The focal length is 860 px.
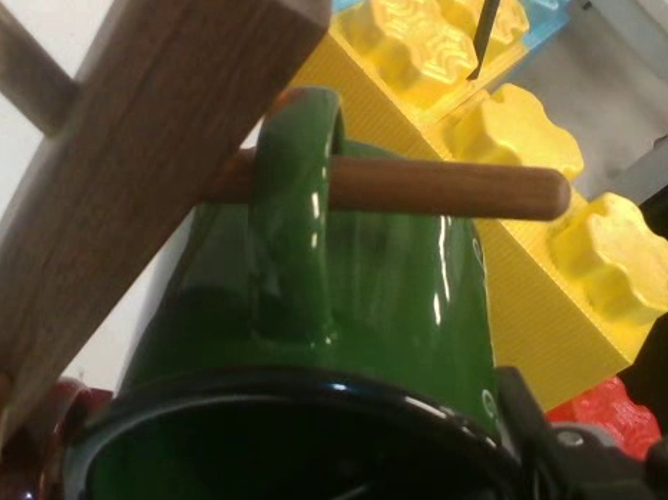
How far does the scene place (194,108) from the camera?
126 mm

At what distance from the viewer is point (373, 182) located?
0.14 meters

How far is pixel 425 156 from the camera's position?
2.787 ft

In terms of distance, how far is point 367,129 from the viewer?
86.8 cm

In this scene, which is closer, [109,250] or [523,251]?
[109,250]

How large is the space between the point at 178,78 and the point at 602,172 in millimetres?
2047

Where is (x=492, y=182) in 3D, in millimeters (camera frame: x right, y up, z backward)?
(25, 11, -141)

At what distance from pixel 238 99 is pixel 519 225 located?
0.75 meters

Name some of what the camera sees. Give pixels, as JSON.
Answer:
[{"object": "green mug", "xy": [331, 305]}]

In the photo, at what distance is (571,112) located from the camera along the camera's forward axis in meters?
2.14

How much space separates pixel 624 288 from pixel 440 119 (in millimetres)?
241

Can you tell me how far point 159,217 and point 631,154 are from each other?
2187 millimetres

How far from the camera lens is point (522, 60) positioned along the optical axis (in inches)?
43.10

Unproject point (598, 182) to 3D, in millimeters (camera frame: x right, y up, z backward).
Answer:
(606, 154, -2016)

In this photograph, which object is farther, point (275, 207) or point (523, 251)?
point (523, 251)

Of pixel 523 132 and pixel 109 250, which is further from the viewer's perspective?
pixel 523 132

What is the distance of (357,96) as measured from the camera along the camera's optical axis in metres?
0.86

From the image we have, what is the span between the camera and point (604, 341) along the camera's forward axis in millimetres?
827
